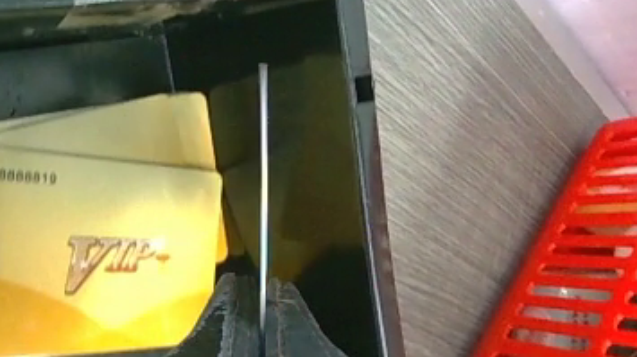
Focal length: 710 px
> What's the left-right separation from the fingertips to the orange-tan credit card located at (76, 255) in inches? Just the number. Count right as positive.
-2
